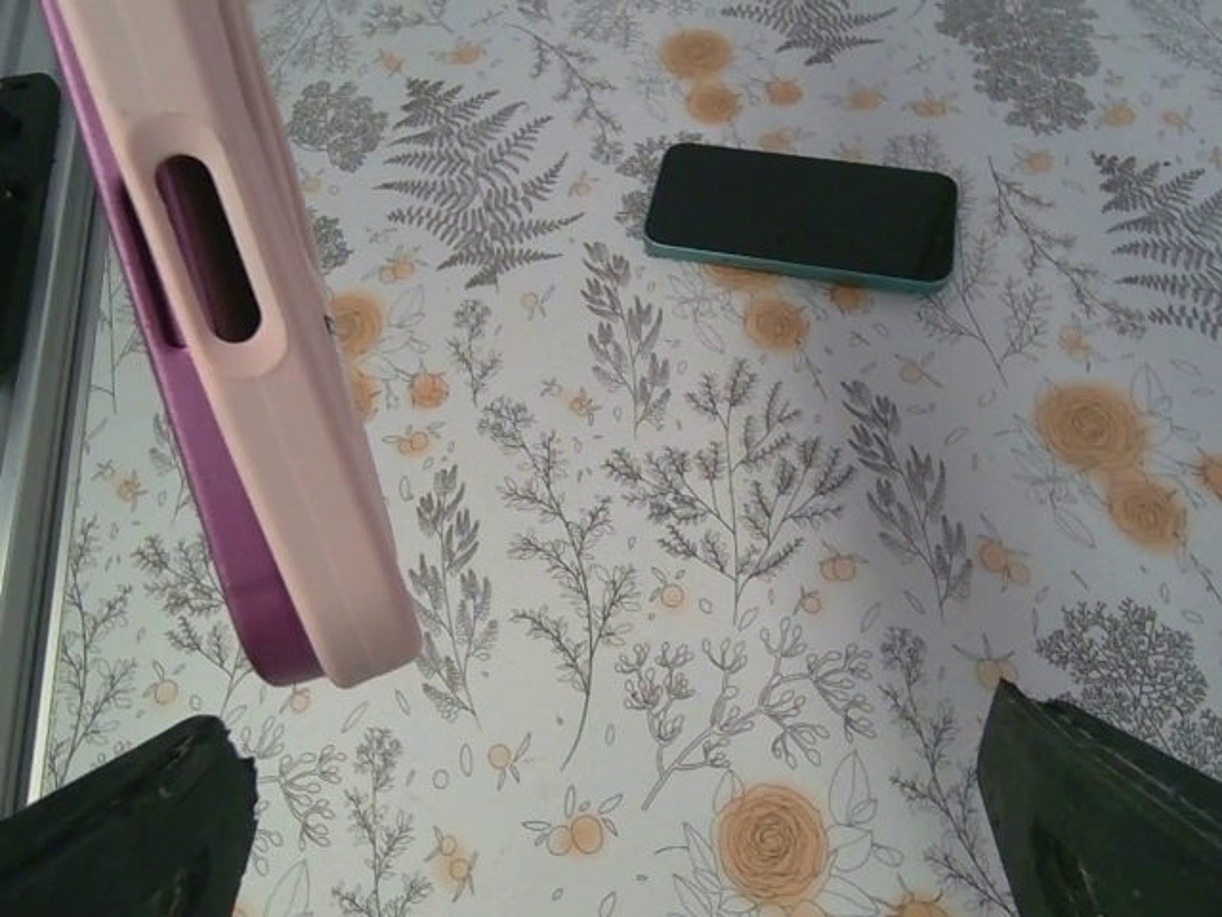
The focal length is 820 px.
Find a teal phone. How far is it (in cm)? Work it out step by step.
Position in the image: (827, 220)
Opposite edges: (651, 200), (955, 235)
Span in pixels = sqrt((955 - 651)^2 + (235 - 200)^2) = 306 px
Real span: about 14.6 cm
Distance from the camera = focal length * real span / span in pixels = 820 * 14.6 / 306 = 39.1 cm
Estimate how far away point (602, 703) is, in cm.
31.1
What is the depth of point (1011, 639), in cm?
31.4
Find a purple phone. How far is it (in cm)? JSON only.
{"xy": [264, 619], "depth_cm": 9.2}
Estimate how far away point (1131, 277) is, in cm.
38.3
